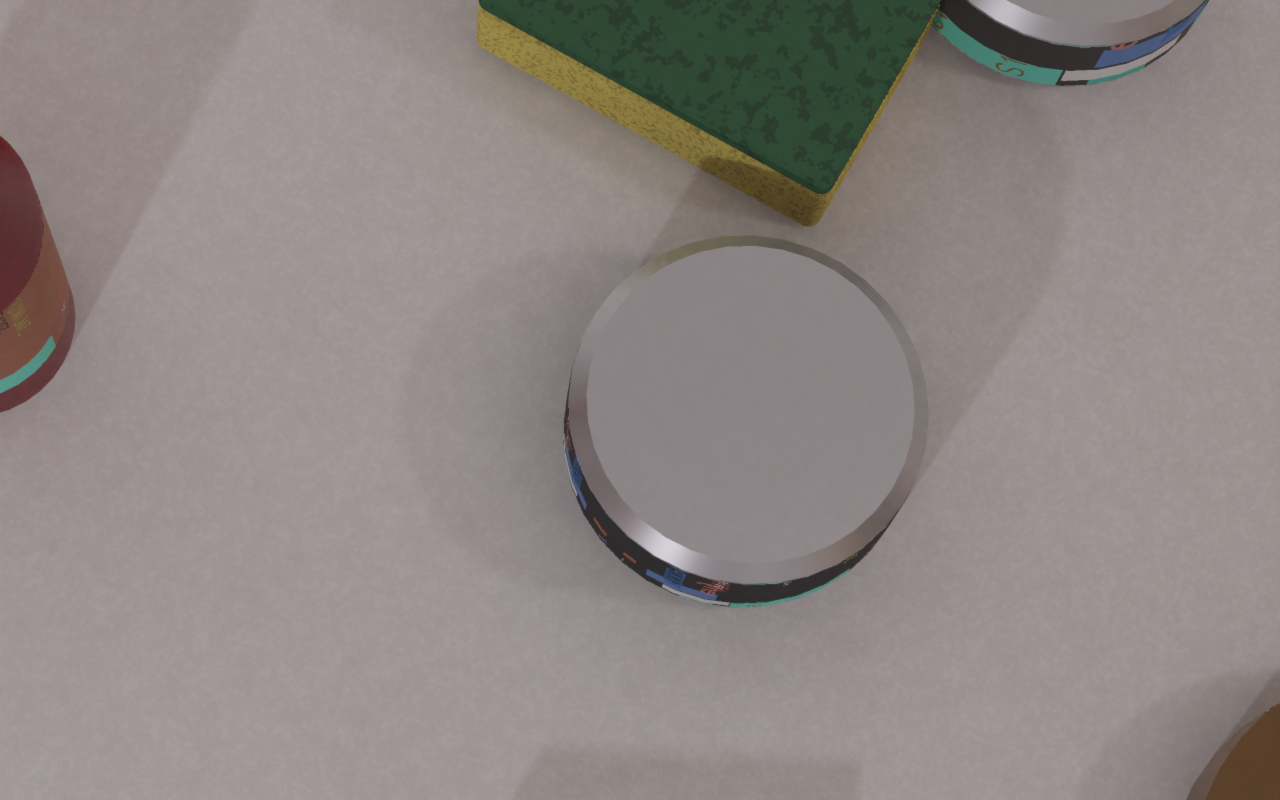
[request] How far is the spot at pixel (667,457) from the can at (744,420)? [inches] Use a full sentence.
[reply] Between the spot at pixel (667,457) and the can at (744,420), the distance is 0.8 inches.
[request] How far is the spot at pixel (800,695) from the spot at pixel (844,621)? [inches] Use a full sentence.
[reply] Between the spot at pixel (800,695) and the spot at pixel (844,621), the distance is 0.8 inches.
[request] How far is the spot at pixel (1229,214) from the spot at pixel (398,218)? [inches] Use a full sentence.
[reply] Between the spot at pixel (1229,214) and the spot at pixel (398,218), the distance is 8.3 inches.
[request] How far is the spot at pixel (373,694) from the spot at pixel (671,295)? [inches] Use a full sentence.
[reply] Between the spot at pixel (373,694) and the spot at pixel (671,295), the distance is 4.6 inches.
[request] What is the depth value of the can at (744,420)? [inches] Use a full sentence.
[reply] From where the picture was taken, the can at (744,420) is about 27.1 inches away.
